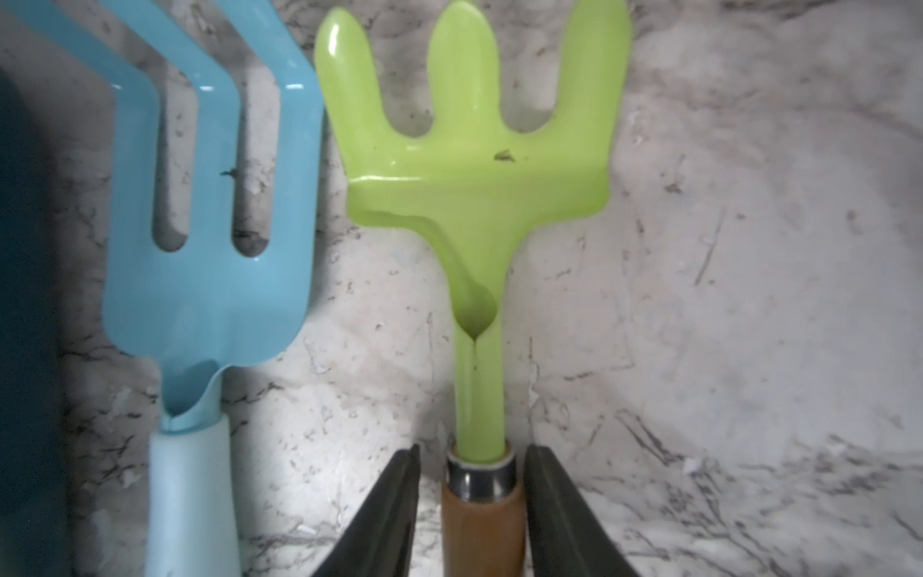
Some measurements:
Estimate the sideways and vertical offset of the hand rake @ (474, 185) from the gripper's line of sight. Measure in cm.
=> 0.2 to the right, then 7.2 up
how far do I still have to push forward to be even with the hand rake @ (474, 185)
Measure in cm. Number only.
=> 2.5
